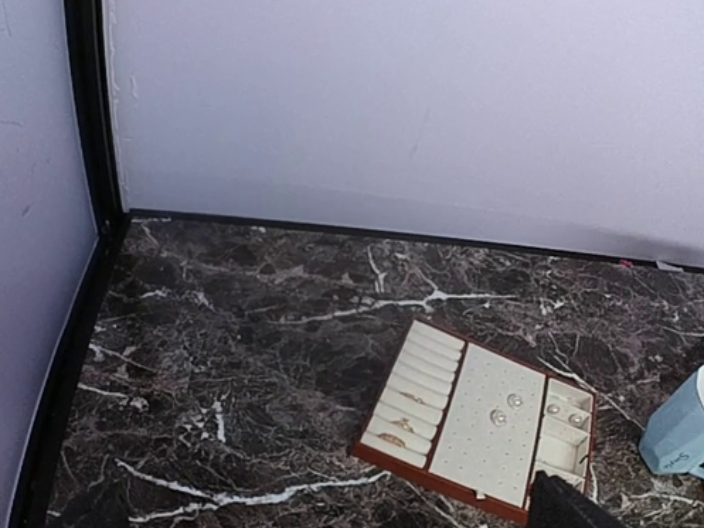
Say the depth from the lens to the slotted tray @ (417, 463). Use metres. about 0.366 m
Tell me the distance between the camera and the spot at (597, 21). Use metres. about 0.436 m
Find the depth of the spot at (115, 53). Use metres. about 0.424 m
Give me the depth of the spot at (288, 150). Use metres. about 0.527 m
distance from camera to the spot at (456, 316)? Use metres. about 0.518 m
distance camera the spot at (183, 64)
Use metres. about 0.444 m
